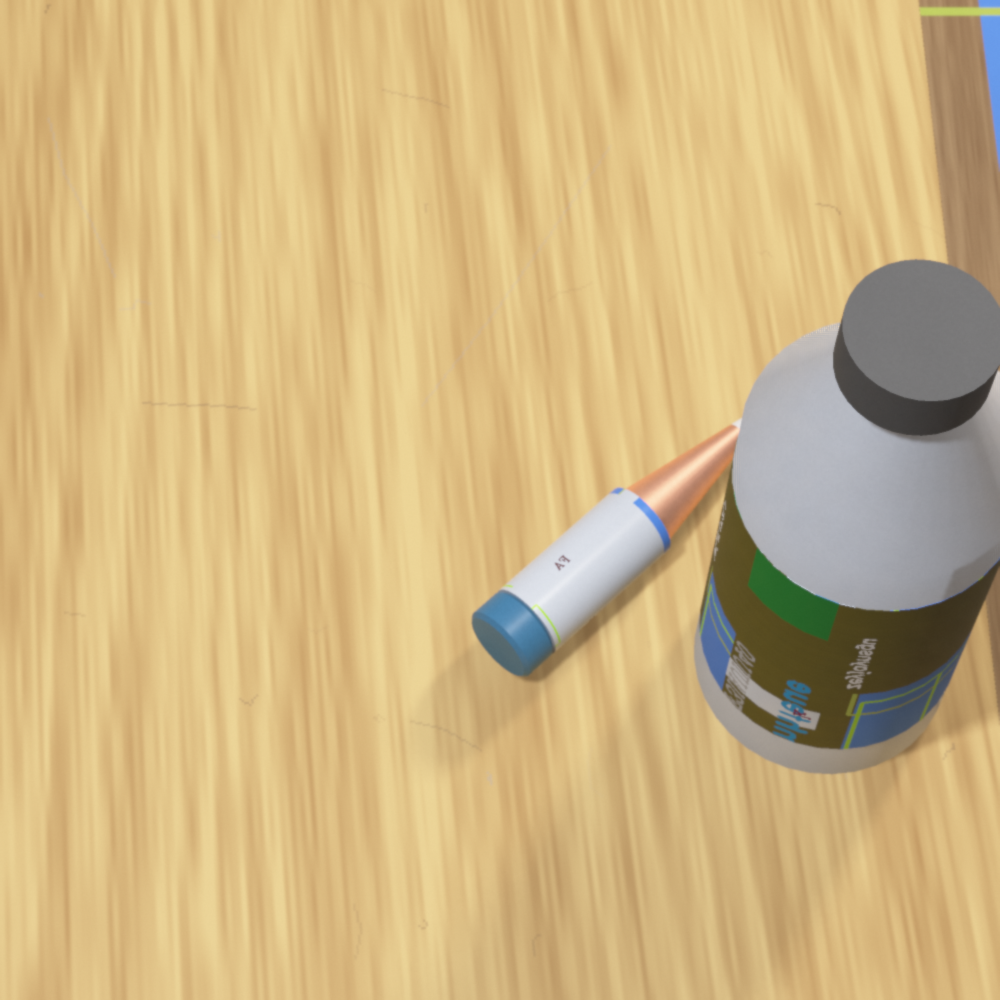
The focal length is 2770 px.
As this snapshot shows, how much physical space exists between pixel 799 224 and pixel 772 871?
170mm

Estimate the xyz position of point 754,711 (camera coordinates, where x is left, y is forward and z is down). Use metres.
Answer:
(-0.056, 0.605, 0.046)

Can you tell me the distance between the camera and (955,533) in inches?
20.75

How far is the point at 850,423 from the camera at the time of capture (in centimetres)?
51.6

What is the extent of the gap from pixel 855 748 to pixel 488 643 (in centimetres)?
8.5

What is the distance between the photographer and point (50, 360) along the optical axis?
66.4 cm

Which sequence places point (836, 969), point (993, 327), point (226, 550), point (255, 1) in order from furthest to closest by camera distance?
point (255, 1), point (226, 550), point (836, 969), point (993, 327)

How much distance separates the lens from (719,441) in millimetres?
643

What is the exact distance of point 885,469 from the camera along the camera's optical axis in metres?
0.517

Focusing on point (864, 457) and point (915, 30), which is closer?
point (864, 457)

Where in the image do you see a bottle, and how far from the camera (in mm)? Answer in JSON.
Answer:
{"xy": [858, 525], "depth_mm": 525}

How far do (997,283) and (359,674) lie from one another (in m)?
0.187

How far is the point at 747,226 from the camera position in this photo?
0.687m

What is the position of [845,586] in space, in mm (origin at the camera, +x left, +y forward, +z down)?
(-67, 537, 17)

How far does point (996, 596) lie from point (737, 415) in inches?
2.95

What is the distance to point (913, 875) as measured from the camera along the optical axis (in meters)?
0.610

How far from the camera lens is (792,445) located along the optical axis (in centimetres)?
52.8

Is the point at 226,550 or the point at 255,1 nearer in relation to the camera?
the point at 226,550
